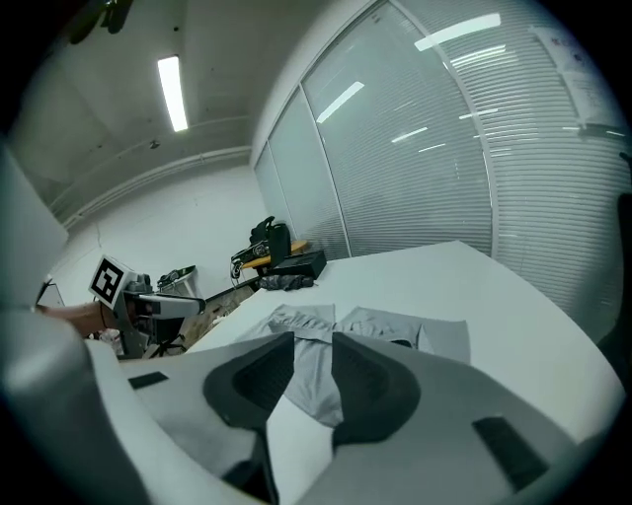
### What's the distance from my viewpoint to the surface at (435, 168) (feet)? Roughly is fine.
Somewhere near 2 feet.

### Distance of the surface at (239, 268) from the lens (feet)? Roughly is fine.
Its depth is about 5 feet.

### Which one's further back, the surface at (439, 167) or the surface at (222, 203)?
The surface at (222, 203) lies farther out.

